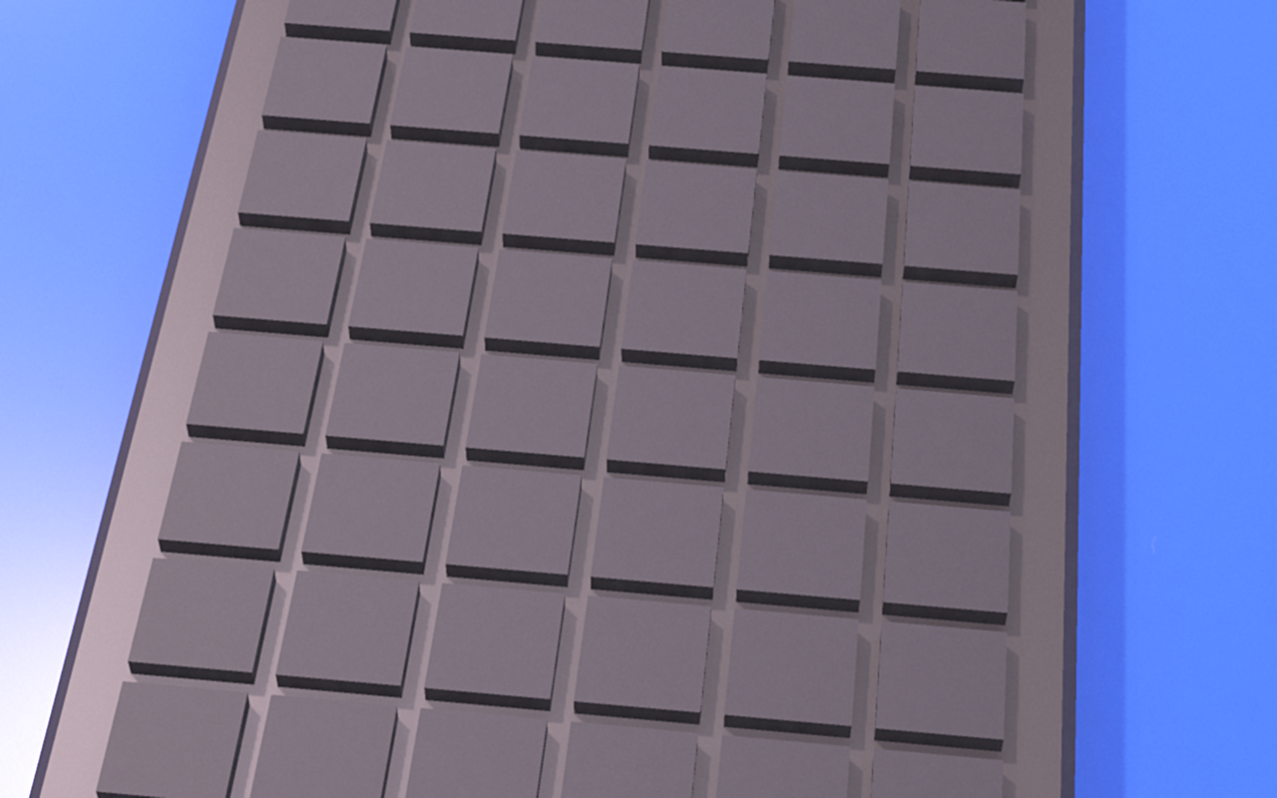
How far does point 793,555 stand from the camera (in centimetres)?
38.4

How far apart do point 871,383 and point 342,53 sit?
0.318 ft

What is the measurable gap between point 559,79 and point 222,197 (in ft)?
0.173

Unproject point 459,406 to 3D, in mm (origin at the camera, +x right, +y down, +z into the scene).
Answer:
(-24, 1, 403)

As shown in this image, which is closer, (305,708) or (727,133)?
(305,708)

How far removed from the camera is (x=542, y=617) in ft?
1.241

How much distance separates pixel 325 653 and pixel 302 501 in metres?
0.027

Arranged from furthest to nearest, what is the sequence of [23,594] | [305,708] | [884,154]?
[884,154], [23,594], [305,708]

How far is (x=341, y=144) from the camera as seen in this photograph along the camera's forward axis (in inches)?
16.86

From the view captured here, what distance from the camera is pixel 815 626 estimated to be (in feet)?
1.239

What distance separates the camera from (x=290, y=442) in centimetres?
39.8

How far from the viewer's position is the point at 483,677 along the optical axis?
0.373 metres

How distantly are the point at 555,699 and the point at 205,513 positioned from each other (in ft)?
0.176

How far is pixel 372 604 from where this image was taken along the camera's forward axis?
0.379 m

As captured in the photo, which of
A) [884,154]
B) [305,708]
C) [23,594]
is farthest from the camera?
[884,154]

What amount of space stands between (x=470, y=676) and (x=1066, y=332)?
0.100m

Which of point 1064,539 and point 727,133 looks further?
point 727,133

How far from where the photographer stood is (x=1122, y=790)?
383 millimetres

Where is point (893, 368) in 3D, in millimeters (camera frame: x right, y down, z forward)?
(35, -4, 407)

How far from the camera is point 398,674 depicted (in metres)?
0.373

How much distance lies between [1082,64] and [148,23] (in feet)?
0.481

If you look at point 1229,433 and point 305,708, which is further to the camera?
point 1229,433

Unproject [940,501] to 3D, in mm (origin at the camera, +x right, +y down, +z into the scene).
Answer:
(40, 14, 393)
